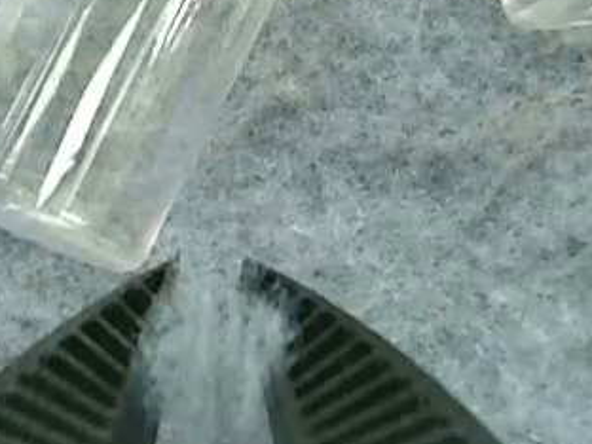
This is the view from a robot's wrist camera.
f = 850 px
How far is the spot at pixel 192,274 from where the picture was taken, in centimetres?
Around 14.1 cm.
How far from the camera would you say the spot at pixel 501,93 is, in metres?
I'd estimate 0.142 m.
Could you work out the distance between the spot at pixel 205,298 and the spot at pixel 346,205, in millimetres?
Somewhere around 28 mm.
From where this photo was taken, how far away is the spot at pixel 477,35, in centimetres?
14.2 cm, roughly.
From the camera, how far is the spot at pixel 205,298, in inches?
Looks like 5.4 in.
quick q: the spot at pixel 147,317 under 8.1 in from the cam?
yes
